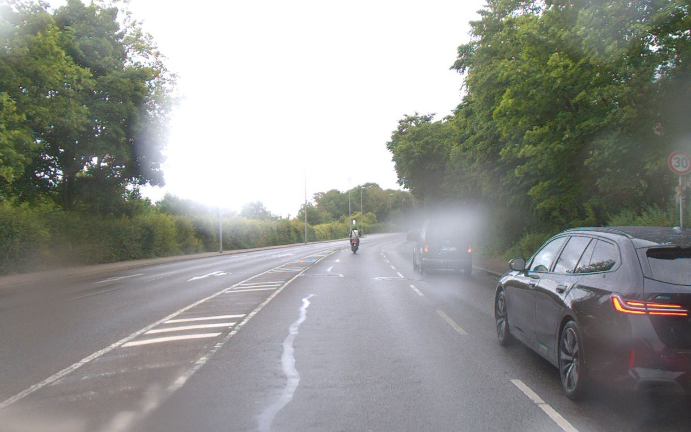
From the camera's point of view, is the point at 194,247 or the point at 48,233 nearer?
the point at 48,233

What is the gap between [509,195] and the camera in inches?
1301

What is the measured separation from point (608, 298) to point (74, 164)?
30968 millimetres

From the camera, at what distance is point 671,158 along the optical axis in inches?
679

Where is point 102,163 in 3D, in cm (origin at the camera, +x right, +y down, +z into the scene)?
(-1275, -265, 3796)

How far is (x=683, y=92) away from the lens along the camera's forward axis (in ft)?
61.7

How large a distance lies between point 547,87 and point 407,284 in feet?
25.1

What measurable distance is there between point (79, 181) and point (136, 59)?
724 cm

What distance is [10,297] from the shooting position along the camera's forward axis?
617 inches

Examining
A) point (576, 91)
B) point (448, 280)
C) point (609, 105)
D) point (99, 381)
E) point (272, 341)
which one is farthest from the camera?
point (576, 91)

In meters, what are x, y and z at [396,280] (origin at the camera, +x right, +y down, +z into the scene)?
(1.35, 1.62, 19.16)

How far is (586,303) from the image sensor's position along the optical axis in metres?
5.19

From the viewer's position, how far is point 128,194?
41.8 m

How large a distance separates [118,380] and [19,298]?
10272mm

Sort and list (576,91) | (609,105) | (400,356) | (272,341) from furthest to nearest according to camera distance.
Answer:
1. (576,91)
2. (609,105)
3. (272,341)
4. (400,356)

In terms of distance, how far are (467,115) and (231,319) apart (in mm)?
26537

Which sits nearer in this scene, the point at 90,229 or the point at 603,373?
the point at 603,373

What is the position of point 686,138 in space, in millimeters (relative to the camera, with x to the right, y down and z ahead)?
(9287, -2001, 19601)

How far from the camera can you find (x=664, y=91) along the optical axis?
1964 centimetres

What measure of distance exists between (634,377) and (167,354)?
4.88 meters

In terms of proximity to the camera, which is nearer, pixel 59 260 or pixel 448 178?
pixel 59 260

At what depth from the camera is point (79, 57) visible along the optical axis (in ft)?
99.9

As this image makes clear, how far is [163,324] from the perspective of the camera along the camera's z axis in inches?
402
